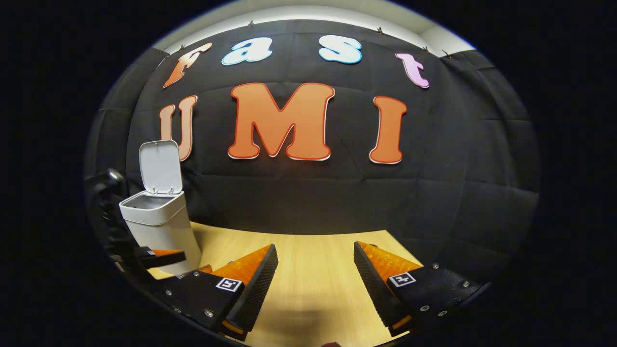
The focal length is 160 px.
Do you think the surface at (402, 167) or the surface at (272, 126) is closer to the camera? the surface at (272, 126)
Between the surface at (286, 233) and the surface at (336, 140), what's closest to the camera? the surface at (336, 140)
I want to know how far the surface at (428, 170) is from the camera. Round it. about 56 cm
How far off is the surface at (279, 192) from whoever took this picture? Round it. about 55 cm
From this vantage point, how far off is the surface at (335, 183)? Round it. about 55 cm
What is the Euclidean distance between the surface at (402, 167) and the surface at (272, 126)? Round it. about 54 cm
